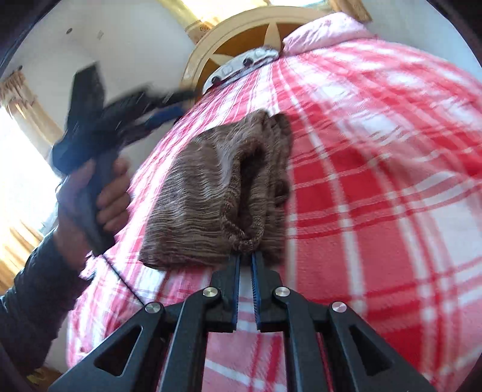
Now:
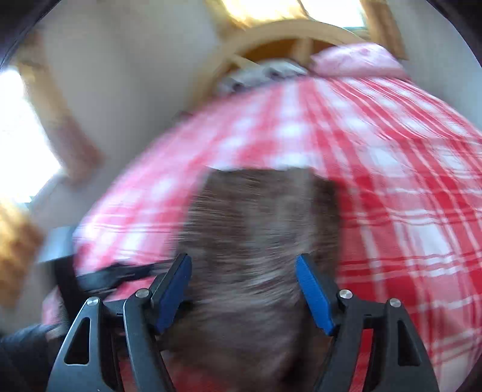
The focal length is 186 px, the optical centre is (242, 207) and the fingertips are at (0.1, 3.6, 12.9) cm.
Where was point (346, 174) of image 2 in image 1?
[298, 109]
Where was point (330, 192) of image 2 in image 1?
[280, 122]
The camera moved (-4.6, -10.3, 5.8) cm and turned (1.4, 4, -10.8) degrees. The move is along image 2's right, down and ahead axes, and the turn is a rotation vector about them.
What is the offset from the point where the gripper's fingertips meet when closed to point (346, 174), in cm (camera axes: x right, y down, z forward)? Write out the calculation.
Same point in image 1: (298, 109)
Lens distortion: too large to triangulate
Estimated depth ~ 25.1 cm
Right of the camera ~ 15.9 cm
Down from the camera ~ -5.1 cm
Offset = (right, down, depth) - fingertips = (15.9, -5.1, 25.1) - (0.1, 3.6, 12.9) = (15.8, -8.7, 12.2) cm
If I closed now, would that point be between the fingertips? no
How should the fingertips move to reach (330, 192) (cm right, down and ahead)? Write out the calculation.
Same point in image 1: (280, 122)
Lens distortion: too large to triangulate
Estimated depth ~ 21.8 cm
Right of the camera ~ 11.2 cm
Down from the camera ~ -2.0 cm
Offset = (right, down, depth) - fingertips = (11.2, -2.0, 21.8) - (0.1, 3.6, 12.9) = (11.1, -5.6, 8.9) cm
If I closed now, would that point be between the fingertips? no
